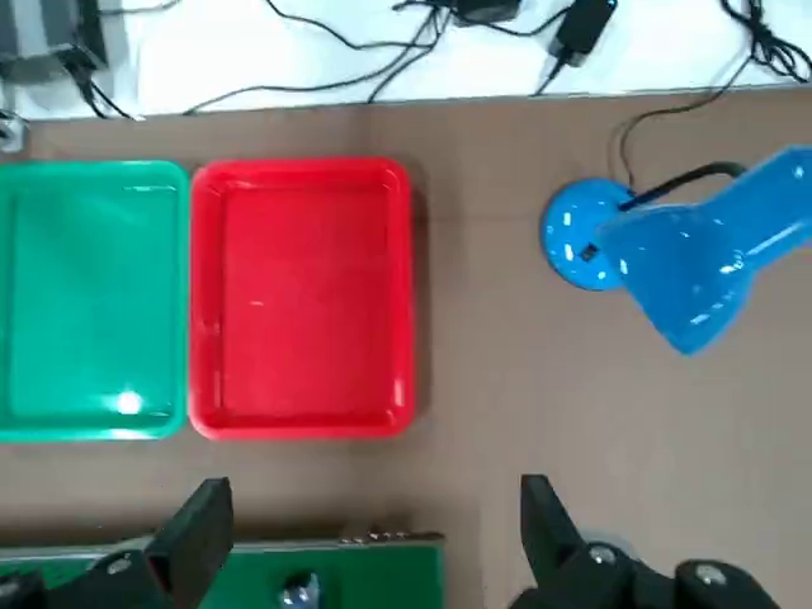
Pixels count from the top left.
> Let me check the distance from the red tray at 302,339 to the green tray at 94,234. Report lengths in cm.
29.7 cm.
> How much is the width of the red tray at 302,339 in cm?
25.9 cm.
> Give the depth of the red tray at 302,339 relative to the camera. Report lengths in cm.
60.3 cm.
